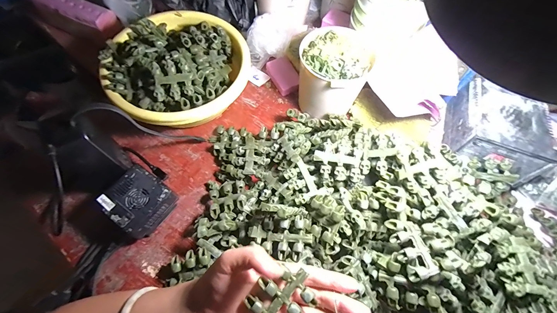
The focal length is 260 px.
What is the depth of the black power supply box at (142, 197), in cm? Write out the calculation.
Endpoints: (116, 224), (161, 180)
Actual size ~ 9.2 cm
Size in the image = sqrt((161 - 116)**2 + (224 - 180)**2) = 63 px
Distance from the camera = focal length * actual size / size in the image = 260 * 9.2 / 63 = 38.0 cm
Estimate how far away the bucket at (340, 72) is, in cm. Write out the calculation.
Endpoints: (336, 26), (336, 114)
Actual size ~ 14.8 cm
Size in the image = 114 - 26 = 88 px
Distance from the camera = focal length * actual size / size in the image = 260 * 14.8 / 88 = 43.7 cm
